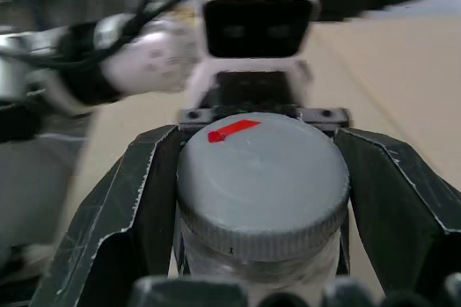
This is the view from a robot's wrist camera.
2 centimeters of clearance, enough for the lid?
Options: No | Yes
No
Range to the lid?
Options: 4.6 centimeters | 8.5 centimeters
8.5 centimeters
